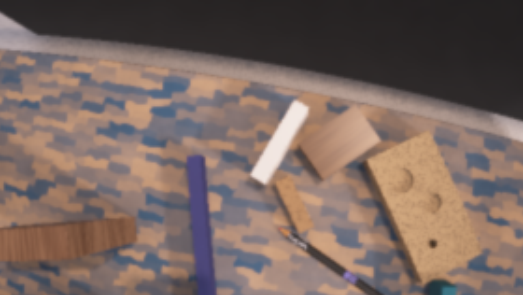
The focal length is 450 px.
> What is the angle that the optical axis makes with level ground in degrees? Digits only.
82
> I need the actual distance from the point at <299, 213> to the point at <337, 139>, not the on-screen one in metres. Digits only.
0.08
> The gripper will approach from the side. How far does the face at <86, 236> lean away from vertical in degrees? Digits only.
0
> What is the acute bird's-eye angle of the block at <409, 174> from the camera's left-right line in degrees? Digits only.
65
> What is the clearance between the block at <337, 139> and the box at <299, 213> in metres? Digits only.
0.02
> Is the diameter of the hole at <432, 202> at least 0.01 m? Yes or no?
yes
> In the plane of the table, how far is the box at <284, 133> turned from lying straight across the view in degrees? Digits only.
59
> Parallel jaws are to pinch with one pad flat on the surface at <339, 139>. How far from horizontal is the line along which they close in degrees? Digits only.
90
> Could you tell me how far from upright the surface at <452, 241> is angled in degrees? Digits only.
90
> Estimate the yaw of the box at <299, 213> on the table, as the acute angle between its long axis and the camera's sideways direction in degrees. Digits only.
64
